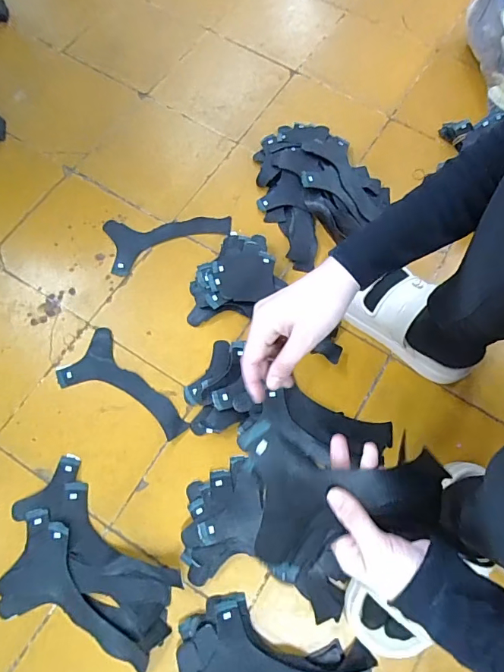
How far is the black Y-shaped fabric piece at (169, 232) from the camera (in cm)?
68.7
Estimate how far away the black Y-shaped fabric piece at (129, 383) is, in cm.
60.7
